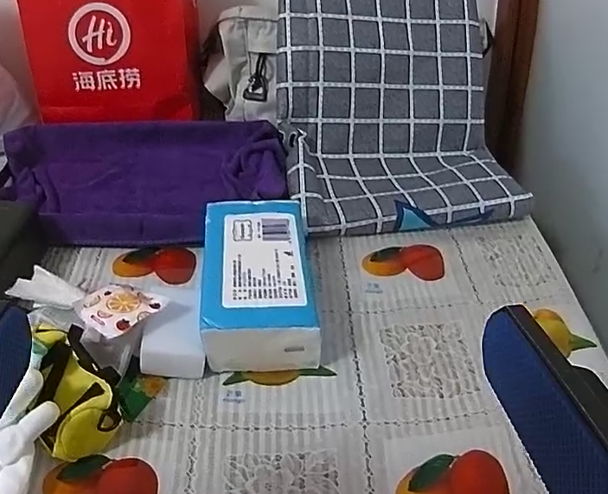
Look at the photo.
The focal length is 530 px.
The camera is separated from the point at x=61, y=67 by 63 cm.
The nearer to the camera, of the point at x=255, y=486 and the point at x=153, y=253, is the point at x=255, y=486.
Straight-line distance, the point at x=571, y=263 to the point at x=287, y=445: 53 cm.
The vector from the point at x=153, y=253 to the point at x=311, y=127 has a length of 24 cm.
Of the point at x=311, y=127 and the point at x=287, y=445, the camera is closer to the point at x=287, y=445.
Along the camera's viewing axis, the point at x=571, y=263 is 71 cm out.
The range from the camera to the point at x=246, y=197 is 58 cm.
